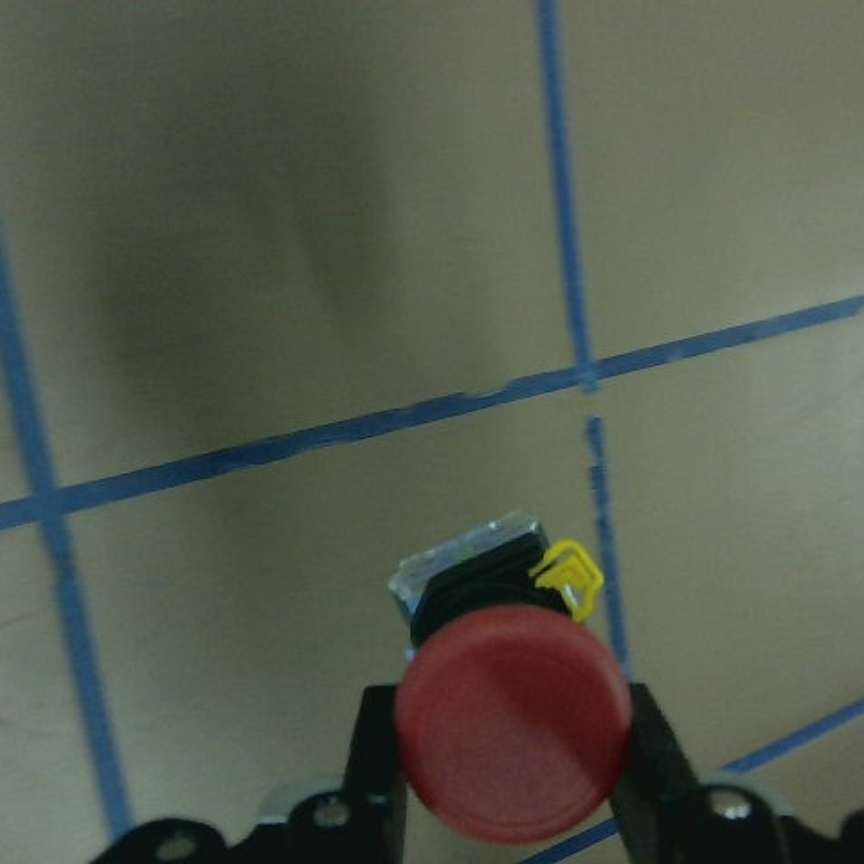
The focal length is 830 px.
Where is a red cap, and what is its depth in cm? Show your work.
Position in the image: (512, 710)
Edge pixels: (397, 705), (624, 743)
Apparent span = √((624 − 397)² + (743 − 705)²) = 230 px
Physical span ≈ 3.7 cm
Distance from the camera = focal length × physical span / apparent span = 830 × 3.7 / 230 = 13.4 cm
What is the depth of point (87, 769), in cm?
33.3
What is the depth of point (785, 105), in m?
0.43
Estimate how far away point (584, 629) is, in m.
0.14
